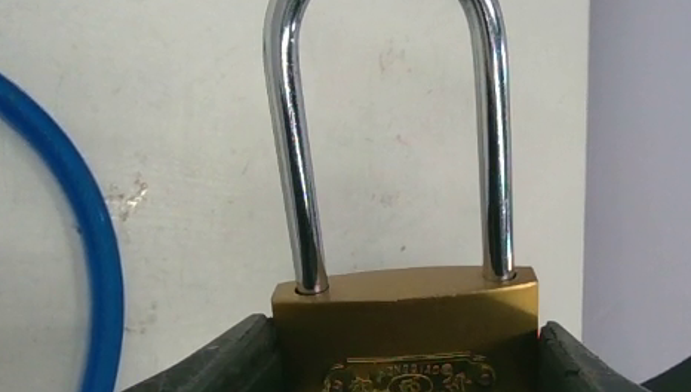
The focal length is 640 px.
Could you estimate how far the spot at pixel (165, 207) is from the camera? (Unit: meters)
Answer:
0.309
Any idea how far the spot at pixel (165, 207) is from the spot at pixel (160, 172)? (Unit: meters)
Answer:
0.016
I need to know which is nearer the camera, the spot at pixel (417, 269) or the spot at pixel (160, 172).
Answer:
spot at pixel (417, 269)
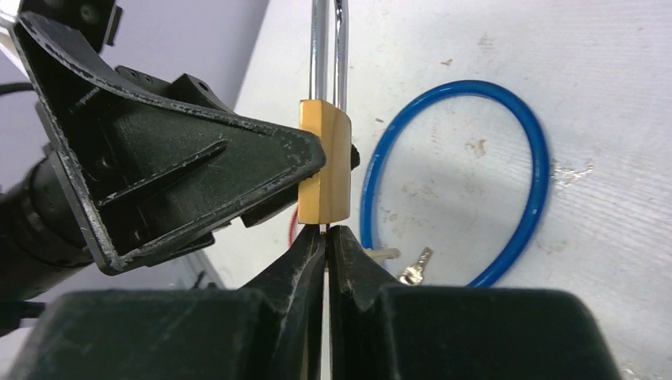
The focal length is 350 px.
Could you estimate how far the lock seen at (325, 170) is from the camera? (Unit: meters)
Answer:
0.125
Any idea how far the lock seen at (325, 170) is from the spot at pixel (135, 145)? (Unit: meters)
Answer:
0.075
I need to know which is nearer the camera, the spot at pixel (345, 185) or the spot at pixel (647, 209).
Answer:
spot at pixel (345, 185)
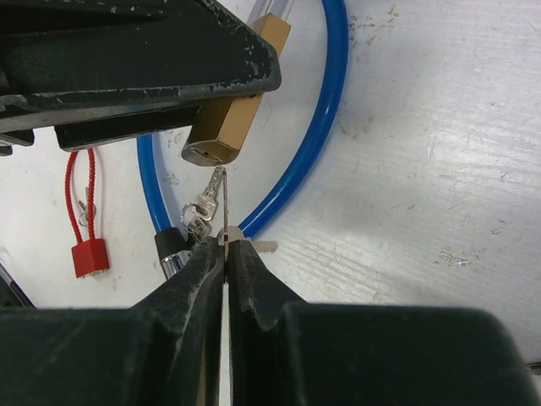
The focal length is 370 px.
Could you estimate how far the red lock seen at (89, 255) is from the camera? (Unit: meters)
Answer:
0.326
Any idea how far the spot at pixel (390, 107) is from the spot at pixel (303, 30)? (Unit: meters)
Answer:
0.076
I need to know which is nearer the camera, the spot at pixel (30, 132) or the spot at pixel (432, 192).
Answer:
spot at pixel (30, 132)
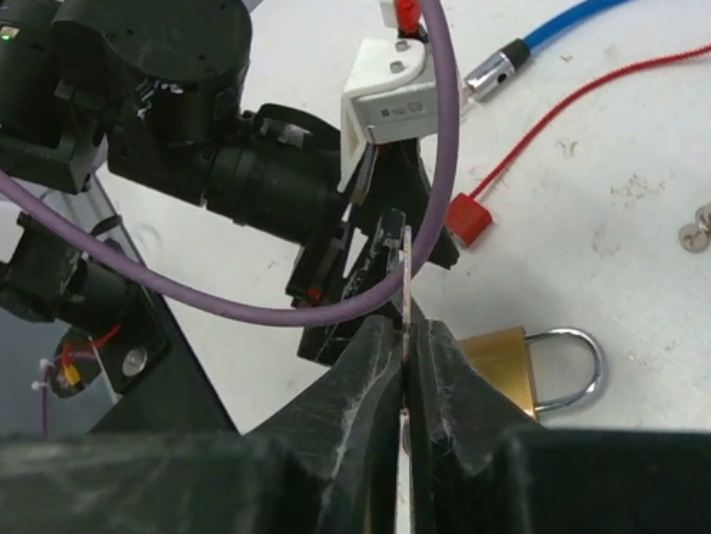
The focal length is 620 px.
Could you estimate how far the spot at pixel (263, 214) is from the camera? (Unit: meters)
Answer:
0.317
Any idea how far the spot at pixel (485, 183) is from the spot at pixel (685, 166)? (Unit: meters)
Answer:
0.150
I need to know which is nearer the camera, the spot at pixel (485, 183) or the spot at pixel (685, 166).
Answer:
spot at pixel (685, 166)
